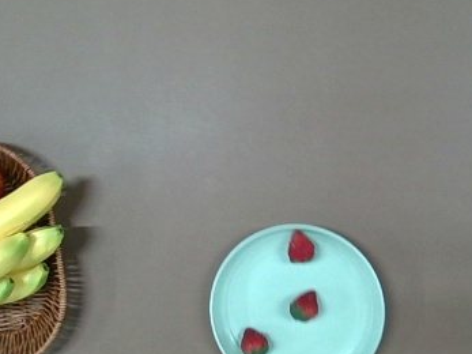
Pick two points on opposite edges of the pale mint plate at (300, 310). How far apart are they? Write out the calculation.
Real span ~ 19.9 cm
Edges: (210, 310), (384, 310)
Span in the image = 384 - 210 = 174 px
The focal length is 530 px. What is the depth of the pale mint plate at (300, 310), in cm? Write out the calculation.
Distance from the camera = focal length * real span / span in the image = 530 * 19.9 / 174 = 60.6 cm
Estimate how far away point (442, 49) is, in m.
0.58
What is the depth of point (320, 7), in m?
0.58
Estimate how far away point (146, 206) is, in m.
0.63
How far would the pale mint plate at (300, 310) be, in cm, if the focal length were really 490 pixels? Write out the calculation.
Distance from the camera = focal length * real span / span in the image = 490 * 19.9 / 174 = 56.0 cm
